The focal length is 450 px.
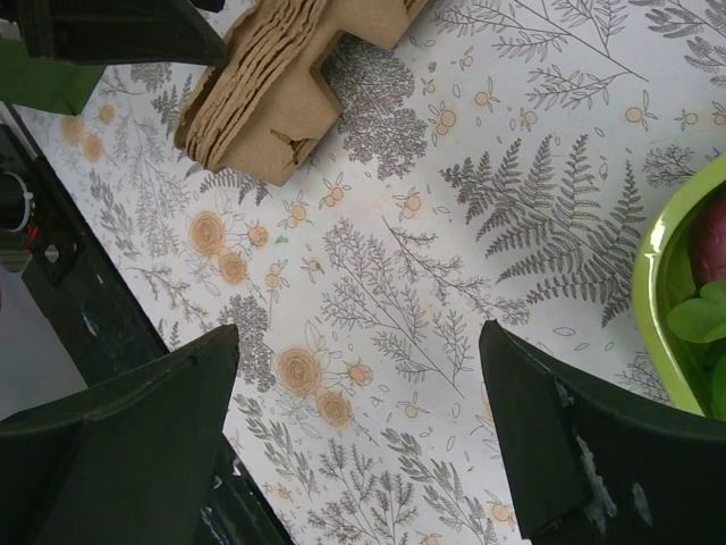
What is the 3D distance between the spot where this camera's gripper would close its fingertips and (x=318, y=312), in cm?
20.6

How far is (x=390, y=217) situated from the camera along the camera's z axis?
12.60 inches

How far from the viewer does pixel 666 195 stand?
0.248m

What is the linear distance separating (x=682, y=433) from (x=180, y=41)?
250 millimetres

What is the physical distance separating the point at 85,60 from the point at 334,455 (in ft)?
1.004

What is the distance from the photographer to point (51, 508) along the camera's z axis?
6.2 cm

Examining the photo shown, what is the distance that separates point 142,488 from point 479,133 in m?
0.271

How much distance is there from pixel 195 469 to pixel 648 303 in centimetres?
18.4

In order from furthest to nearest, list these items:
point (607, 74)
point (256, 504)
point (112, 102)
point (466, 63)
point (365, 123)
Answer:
point (112, 102) > point (256, 504) > point (365, 123) > point (466, 63) > point (607, 74)

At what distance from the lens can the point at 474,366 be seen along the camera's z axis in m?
0.303

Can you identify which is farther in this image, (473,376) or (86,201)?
(86,201)

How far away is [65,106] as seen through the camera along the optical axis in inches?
17.19

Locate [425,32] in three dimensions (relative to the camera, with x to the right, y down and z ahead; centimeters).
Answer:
(4.2, -16.5, 29.8)

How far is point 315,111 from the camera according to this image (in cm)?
27.6

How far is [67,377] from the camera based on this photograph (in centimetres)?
50.3

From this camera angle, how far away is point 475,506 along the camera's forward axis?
31.0 centimetres

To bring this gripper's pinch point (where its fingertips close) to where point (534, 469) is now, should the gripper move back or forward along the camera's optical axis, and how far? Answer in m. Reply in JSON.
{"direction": "back", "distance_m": 0.045}

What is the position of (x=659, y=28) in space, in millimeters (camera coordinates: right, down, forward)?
(164, -137, 244)

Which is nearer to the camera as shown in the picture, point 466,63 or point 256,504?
point 466,63

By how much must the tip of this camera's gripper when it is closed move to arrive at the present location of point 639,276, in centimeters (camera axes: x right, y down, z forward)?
(11.9, -2.0, 4.0)

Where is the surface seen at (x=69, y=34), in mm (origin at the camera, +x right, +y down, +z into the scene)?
(-132, -109, 198)

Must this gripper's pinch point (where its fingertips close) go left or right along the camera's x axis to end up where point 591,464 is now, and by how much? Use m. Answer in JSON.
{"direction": "right", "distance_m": 0.042}

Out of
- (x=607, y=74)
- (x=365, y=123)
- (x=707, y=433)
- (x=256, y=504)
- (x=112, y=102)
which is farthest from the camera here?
(x=112, y=102)

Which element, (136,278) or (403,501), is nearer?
(403,501)

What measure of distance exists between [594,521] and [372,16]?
0.846ft

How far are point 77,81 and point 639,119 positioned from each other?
1.562ft

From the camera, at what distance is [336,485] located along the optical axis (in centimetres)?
35.8
